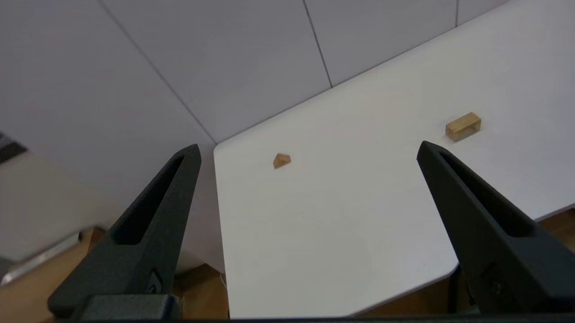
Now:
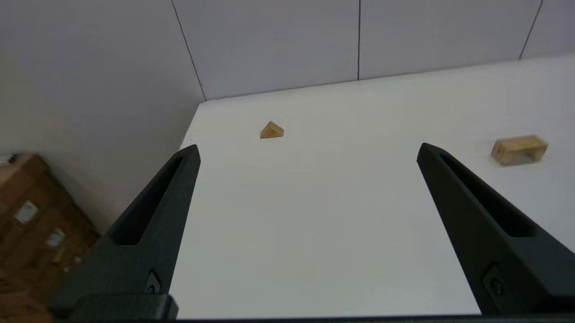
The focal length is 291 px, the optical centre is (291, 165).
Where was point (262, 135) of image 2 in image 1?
[275, 165]
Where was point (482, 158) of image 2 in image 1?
[440, 138]
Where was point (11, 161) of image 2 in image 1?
[79, 239]
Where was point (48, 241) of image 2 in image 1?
hidden
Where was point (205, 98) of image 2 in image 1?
[214, 142]
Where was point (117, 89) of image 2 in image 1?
[145, 160]
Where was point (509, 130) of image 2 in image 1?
[457, 106]
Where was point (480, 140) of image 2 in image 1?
[437, 122]
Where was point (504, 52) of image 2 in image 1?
[442, 25]
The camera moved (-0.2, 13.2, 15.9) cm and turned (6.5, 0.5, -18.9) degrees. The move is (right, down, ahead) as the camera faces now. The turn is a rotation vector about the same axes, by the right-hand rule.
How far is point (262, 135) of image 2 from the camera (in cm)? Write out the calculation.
Same point in image 1: (275, 165)
Lens distortion: small
Without the rotation = (275, 165) rotated by (-6.5, -0.5, 18.9) degrees = (268, 192)
Shift in y = 192 - 135 = 57 px
Pixels from centre = 192 - 165 = 27 px
Depth = (focal length * move down - pixels from centre * move ahead) / shift = (291 * 13.2 - 27 * 15.9) / 57 = (3841.2 - 429.3) / 57 = 3411.9 / 57 = 59.9 cm
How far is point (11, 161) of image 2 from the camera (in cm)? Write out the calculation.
Same point in image 1: (79, 239)
Lens distortion: small
Without the rotation = (79, 239) rotated by (-6.5, -0.5, 18.9) degrees = (52, 199)
Shift in x = 52 - 11 = 41 px
Pixels from centre = 52 - 291 = -239 px
Depth = (focal length * move right - pixels from centre * move ahead) / shift = (291 * (-0.2) - (-239) * 15.9) / 41 = (-58.2 - (-3800.1)) / 41 = 3741.9 / 41 = 91.3 cm
